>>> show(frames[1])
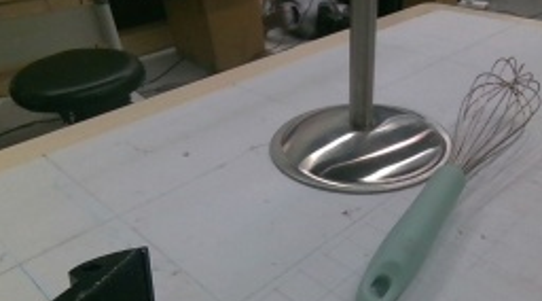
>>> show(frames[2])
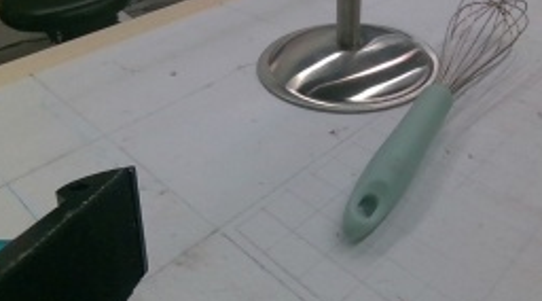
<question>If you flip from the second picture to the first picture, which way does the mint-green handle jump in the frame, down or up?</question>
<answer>down</answer>
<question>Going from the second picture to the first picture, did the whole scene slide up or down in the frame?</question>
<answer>down</answer>
